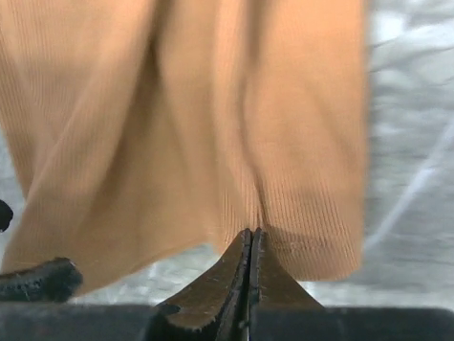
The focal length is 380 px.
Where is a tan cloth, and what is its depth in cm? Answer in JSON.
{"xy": [181, 106], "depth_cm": 15.1}
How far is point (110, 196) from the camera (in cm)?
15.6
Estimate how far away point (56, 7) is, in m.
0.14
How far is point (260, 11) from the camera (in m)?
0.14
